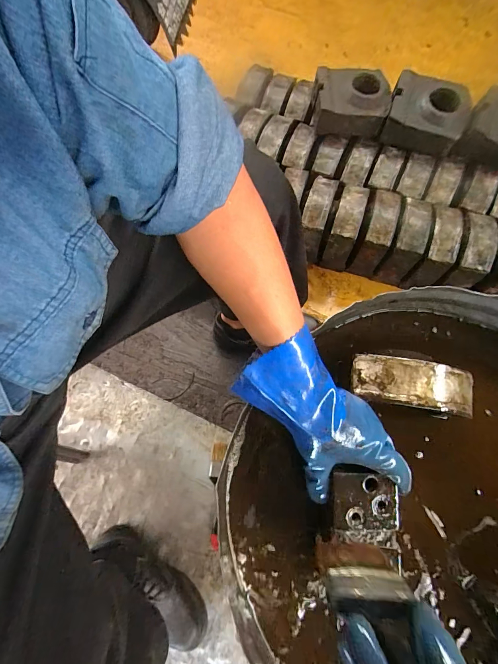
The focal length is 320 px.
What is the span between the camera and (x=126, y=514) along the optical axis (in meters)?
0.722

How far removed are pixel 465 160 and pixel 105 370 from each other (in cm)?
106.2

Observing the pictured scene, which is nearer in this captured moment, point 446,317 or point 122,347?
point 446,317

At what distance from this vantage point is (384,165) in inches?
32.18

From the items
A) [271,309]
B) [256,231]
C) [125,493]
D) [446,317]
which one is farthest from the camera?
[125,493]

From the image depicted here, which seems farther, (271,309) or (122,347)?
(122,347)

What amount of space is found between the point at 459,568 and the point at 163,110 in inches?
24.19

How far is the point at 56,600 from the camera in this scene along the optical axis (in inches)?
12.88

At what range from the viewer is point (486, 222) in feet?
2.442

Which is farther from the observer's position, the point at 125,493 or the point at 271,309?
the point at 125,493

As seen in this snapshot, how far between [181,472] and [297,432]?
1.589 ft

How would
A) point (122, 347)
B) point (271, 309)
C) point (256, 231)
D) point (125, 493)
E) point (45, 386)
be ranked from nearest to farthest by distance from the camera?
1. point (45, 386)
2. point (256, 231)
3. point (271, 309)
4. point (125, 493)
5. point (122, 347)

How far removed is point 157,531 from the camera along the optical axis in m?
0.706

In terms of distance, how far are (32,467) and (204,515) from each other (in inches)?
16.44

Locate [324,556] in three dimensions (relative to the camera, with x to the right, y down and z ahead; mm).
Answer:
(72, 216, 306)

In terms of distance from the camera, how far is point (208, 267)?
1.036 ft

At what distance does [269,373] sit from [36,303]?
0.696ft

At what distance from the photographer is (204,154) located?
0.233 m

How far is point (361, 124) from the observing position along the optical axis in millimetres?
816

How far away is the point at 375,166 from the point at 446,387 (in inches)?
25.45

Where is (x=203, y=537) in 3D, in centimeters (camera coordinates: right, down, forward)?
(-9.9, 44.7, 69.4)

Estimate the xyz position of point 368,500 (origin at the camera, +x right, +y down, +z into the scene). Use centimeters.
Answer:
(13.5, 19.0, 36.0)

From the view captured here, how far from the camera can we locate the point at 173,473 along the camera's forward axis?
73.6 centimetres
